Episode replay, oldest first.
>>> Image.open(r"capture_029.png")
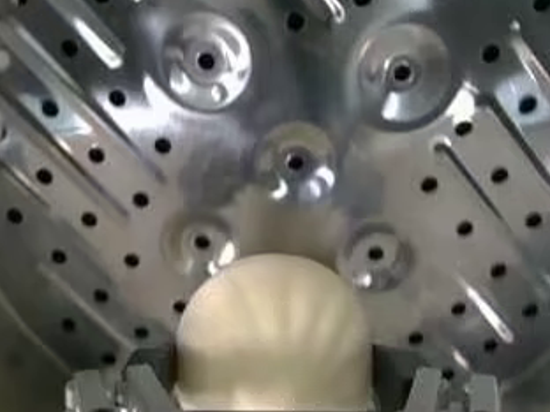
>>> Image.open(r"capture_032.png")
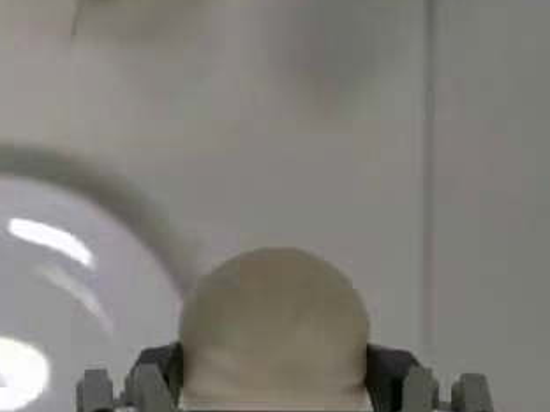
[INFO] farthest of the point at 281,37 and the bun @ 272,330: The point at 281,37.
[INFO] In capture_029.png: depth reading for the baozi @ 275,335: 220 mm.
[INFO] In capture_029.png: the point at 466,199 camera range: 232 mm.
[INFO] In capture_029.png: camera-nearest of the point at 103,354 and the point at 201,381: The point at 201,381.
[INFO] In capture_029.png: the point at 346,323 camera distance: 229 mm.
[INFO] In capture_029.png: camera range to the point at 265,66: 214 mm.
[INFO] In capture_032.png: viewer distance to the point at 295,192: 468 mm.
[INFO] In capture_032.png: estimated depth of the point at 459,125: 465 mm.
